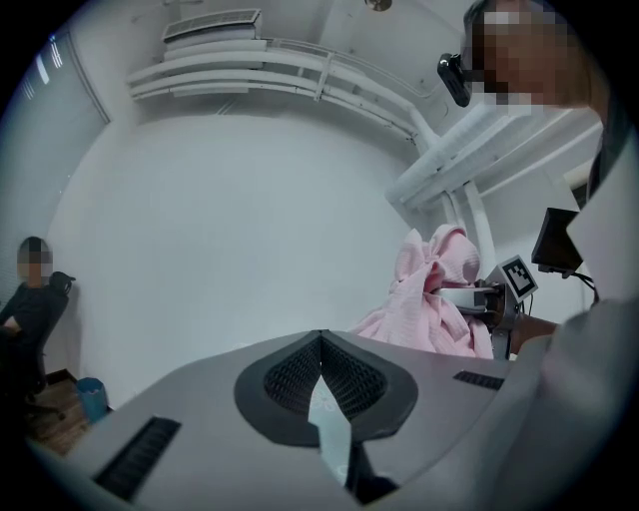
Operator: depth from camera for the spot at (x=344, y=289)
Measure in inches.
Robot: 26.5 inches.
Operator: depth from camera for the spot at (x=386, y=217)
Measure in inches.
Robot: 33.4 inches.
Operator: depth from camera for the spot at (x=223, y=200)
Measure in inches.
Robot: 24.9 inches.
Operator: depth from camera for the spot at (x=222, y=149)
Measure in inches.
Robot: 27.3 inches.
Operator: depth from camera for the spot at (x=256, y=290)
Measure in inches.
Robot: 22.6 inches.
